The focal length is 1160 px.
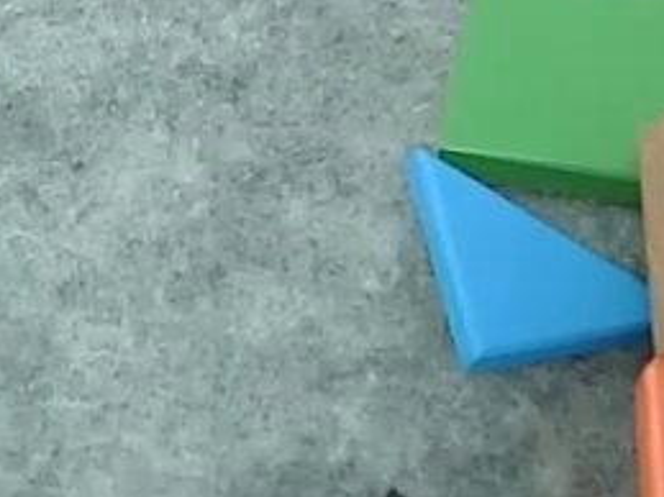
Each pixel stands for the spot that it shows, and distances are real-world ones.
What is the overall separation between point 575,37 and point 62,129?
76mm

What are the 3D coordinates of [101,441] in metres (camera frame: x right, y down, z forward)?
(-0.031, 0.026, 0.154)

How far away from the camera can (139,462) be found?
0.153 metres

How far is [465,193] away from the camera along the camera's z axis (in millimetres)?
162

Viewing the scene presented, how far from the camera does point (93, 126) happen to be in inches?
6.78

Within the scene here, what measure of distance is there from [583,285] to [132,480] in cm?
6.5

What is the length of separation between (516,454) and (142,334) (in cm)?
5.3

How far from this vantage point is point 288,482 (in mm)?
152

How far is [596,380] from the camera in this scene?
16.0 cm

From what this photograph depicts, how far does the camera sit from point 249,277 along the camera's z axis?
164 millimetres

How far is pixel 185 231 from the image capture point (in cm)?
16.5

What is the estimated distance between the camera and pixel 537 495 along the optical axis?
0.153m

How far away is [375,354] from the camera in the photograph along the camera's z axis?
0.160 meters

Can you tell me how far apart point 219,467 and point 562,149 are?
2.59 inches

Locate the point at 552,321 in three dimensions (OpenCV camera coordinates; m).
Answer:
(0.029, 0.010, 0.155)

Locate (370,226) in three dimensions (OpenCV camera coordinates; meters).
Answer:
(0.005, -0.003, 0.168)

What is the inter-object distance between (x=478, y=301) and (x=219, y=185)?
0.041 m

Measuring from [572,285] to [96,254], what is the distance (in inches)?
2.57
